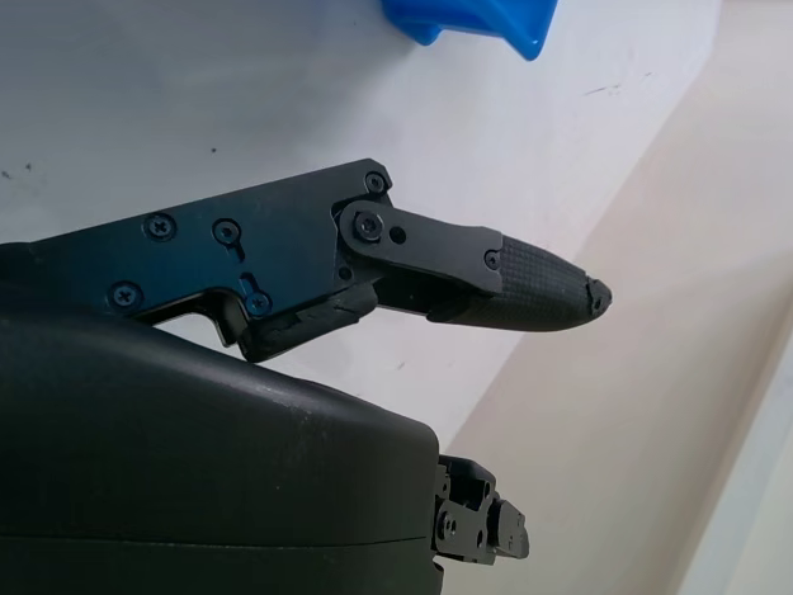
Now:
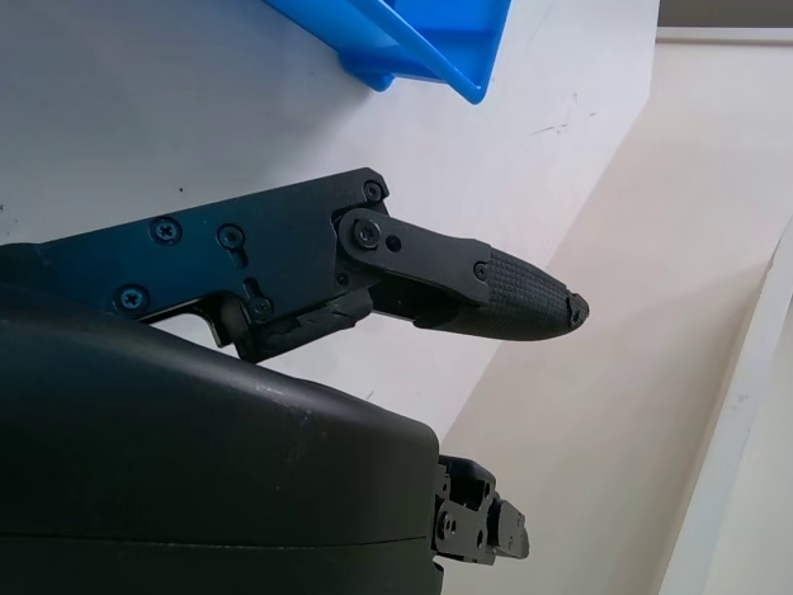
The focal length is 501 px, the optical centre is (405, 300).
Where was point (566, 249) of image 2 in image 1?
[610, 218]
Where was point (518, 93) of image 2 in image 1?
[572, 49]
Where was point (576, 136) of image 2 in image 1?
[630, 97]
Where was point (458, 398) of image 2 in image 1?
[488, 369]
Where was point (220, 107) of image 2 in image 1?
[255, 60]
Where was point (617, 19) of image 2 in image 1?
out of view
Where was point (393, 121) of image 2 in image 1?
[438, 78]
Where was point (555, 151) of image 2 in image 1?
[606, 114]
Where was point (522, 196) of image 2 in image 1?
[568, 161]
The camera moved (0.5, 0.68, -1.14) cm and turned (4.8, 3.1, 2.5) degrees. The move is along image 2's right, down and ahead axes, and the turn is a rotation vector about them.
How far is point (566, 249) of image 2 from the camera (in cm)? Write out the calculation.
Match in image 1: (610, 218)
Lens distortion: small
With the camera's turn undone = (610, 218) rotated by (-4.8, -3.1, -2.5) degrees = (574, 254)
Parallax in x = 574 - 566 = 8 px, too small to triangulate
Depth: about 59.0 cm
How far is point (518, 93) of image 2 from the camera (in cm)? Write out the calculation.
Match in image 1: (572, 49)
Lens distortion: small
With the camera's turn undone = (572, 49) rotated by (-4.8, -3.1, -2.5) degrees = (527, 97)
Parallax in x = 527 - 518 = 9 px, too small to triangulate
Depth: about 39.6 cm
